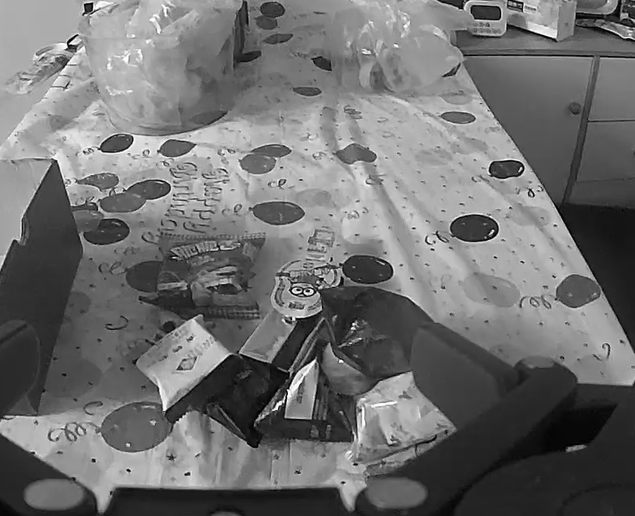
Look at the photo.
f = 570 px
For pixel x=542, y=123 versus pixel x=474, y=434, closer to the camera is pixel x=474, y=434.
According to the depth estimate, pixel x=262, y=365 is 42.0 cm from the camera.
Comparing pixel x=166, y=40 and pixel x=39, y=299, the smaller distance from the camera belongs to pixel x=39, y=299.
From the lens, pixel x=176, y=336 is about 41.4 cm away.
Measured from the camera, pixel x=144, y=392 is 42.0 cm away.
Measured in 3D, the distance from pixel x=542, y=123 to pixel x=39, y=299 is 92.7 cm.
